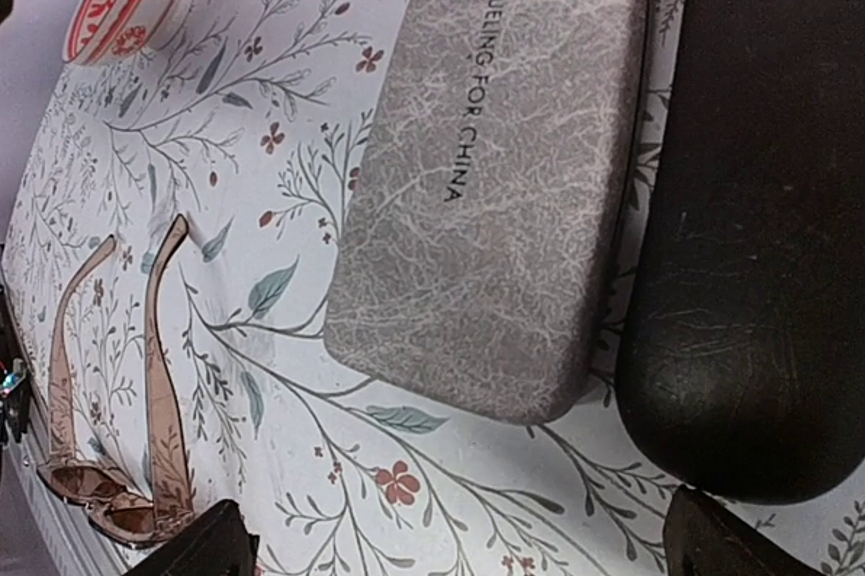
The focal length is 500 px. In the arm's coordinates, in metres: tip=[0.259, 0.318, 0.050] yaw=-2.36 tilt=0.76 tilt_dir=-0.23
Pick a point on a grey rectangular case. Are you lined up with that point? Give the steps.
Grey rectangular case: at (466, 293)
Spot straight below the gripper: (525, 487)
Gap right in the image ~ 0.000 m
Gap up in the image ~ 0.051 m
Image right, in the arm's axes = (cos(yaw), sin(yaw)) = (cos(-2.36), sin(-2.36)) = (-0.710, -0.704)
Image up, in the arm's axes = (-sin(yaw), cos(yaw)) = (0.704, -0.710)
Move = gap right * image right + gap up * image up = 0.000 * (-0.710, -0.704) + 0.051 * (0.704, -0.710) = (0.036, -0.036) m
Goal = tip + move = (0.259, 0.318) + (0.036, -0.036) = (0.295, 0.282) m
Distance to move = sqrt(0.036**2 + (-0.036)**2) = 0.051 m
Lined up (within 0.02 m)? 0.051 >= 0.02, so no
